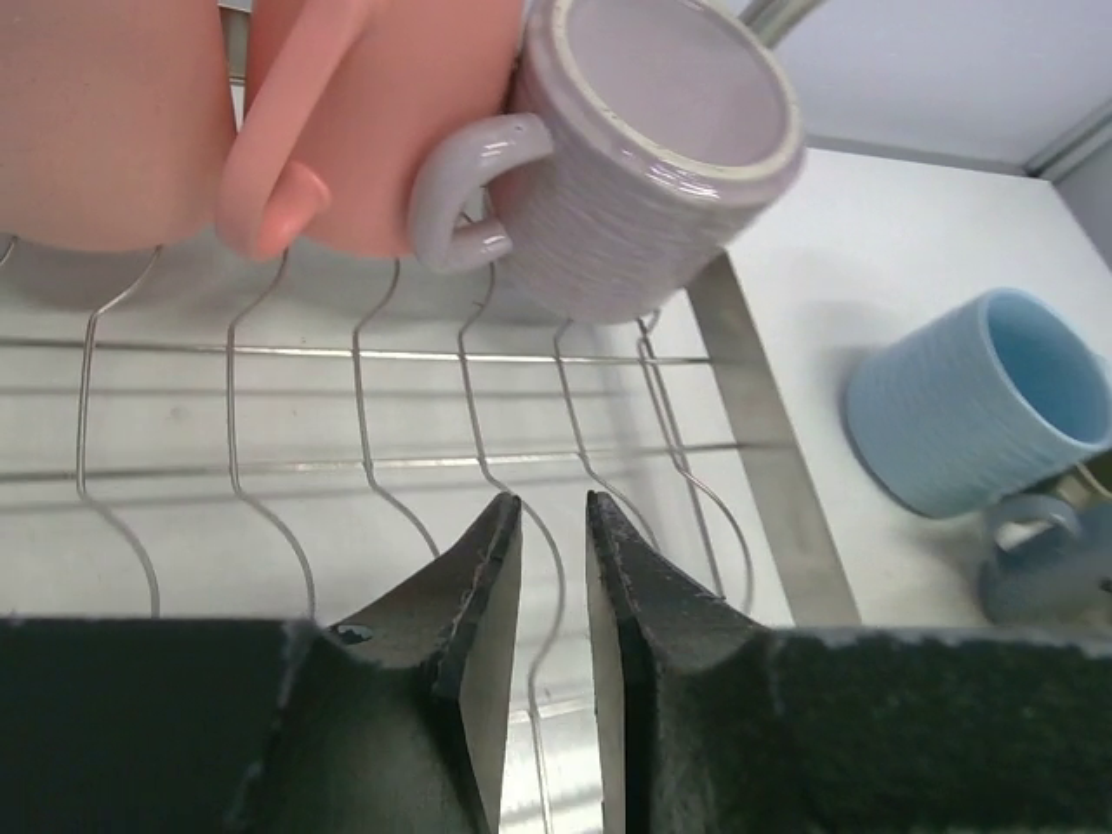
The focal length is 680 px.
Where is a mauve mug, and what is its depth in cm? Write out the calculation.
Pixel: (650, 134)
Edge pixels: (513, 94), (725, 243)
Span in pixels = sqrt((725 - 513)^2 + (243 - 94)^2) = 259 px
True span: about 8.3 cm
Depth = focal length * true span / span in pixels = 680 * 8.3 / 259 = 21.8 cm
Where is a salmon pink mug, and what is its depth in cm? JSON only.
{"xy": [360, 86], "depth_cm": 18.3}
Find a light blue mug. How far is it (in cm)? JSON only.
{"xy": [991, 398], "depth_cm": 31.0}
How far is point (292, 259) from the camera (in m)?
0.29
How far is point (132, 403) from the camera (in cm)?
23.7
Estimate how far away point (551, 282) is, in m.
0.25
